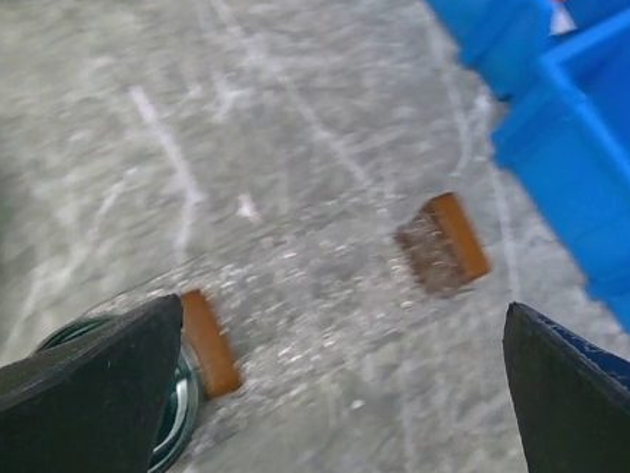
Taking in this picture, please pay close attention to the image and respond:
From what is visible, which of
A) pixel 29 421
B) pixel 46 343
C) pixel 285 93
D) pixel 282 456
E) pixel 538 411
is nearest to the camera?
pixel 29 421

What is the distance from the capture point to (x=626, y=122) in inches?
19.82

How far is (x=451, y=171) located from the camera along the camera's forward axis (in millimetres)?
469

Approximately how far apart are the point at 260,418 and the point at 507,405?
0.609 ft

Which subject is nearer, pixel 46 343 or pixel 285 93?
pixel 46 343

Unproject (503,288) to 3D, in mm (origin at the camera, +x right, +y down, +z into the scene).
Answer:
(152, 42, 445)

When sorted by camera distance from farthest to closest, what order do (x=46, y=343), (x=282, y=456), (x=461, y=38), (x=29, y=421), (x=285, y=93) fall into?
(x=461, y=38)
(x=285, y=93)
(x=282, y=456)
(x=46, y=343)
(x=29, y=421)

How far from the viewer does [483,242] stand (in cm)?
45.4

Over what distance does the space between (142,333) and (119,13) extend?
0.394m

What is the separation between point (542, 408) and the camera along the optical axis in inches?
4.36

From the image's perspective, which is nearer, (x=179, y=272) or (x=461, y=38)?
(x=179, y=272)

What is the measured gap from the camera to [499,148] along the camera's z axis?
463mm

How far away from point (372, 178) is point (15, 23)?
28.7 centimetres

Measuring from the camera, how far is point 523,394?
0.125 meters

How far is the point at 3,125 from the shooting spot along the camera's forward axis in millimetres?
409

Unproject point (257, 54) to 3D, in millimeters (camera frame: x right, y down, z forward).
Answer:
(-45, -147, 466)

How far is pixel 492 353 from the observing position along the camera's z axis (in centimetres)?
42.6

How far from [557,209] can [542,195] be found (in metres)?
0.017

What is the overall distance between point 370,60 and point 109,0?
0.695ft

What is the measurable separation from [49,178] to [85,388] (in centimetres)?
33.8

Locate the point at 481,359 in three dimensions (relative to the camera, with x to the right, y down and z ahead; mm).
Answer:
(128, 94, 423)

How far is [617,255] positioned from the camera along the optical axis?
41.5 cm
